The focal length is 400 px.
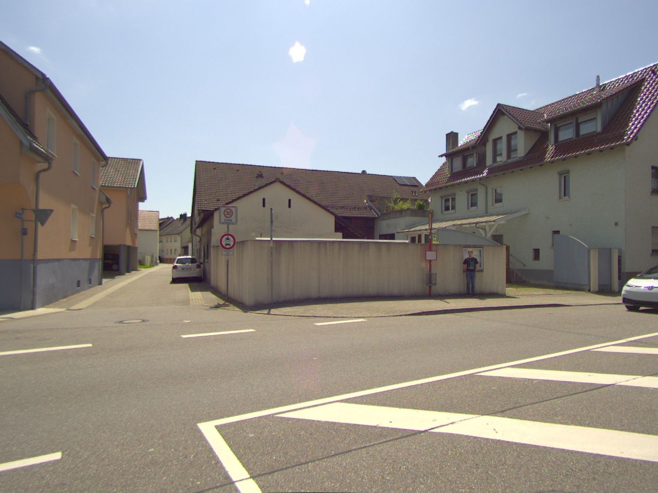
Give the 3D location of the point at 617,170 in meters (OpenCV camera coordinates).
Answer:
(13.98, -3.53, 20.18)

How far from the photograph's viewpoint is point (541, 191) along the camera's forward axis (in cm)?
2378

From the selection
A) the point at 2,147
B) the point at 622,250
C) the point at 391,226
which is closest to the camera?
the point at 2,147

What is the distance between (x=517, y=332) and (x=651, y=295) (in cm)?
755

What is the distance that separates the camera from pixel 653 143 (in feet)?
69.5

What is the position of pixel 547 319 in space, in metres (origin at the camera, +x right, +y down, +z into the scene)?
(5.17, 1.65, 9.77)

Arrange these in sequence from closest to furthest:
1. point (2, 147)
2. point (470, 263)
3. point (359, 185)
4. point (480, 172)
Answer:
point (2, 147) → point (470, 263) → point (480, 172) → point (359, 185)

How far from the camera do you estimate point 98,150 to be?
2121 centimetres

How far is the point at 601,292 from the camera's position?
714 inches

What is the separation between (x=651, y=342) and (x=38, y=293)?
644 inches

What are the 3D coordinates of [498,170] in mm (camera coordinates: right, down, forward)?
(10646, -4599, 25909)

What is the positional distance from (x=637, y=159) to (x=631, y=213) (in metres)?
2.63

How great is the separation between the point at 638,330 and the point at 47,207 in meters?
15.4

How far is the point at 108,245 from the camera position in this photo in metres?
39.7

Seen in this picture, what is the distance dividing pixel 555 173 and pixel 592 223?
137 inches

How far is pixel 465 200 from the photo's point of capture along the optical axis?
2925 centimetres

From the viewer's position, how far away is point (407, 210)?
31.7 meters

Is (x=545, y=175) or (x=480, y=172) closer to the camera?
(x=545, y=175)

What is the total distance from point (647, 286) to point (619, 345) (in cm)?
763

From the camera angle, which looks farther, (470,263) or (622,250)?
(622,250)

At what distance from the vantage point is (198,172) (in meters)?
34.7

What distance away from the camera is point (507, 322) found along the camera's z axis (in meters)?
9.26

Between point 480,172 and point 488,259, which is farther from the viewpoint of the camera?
point 480,172
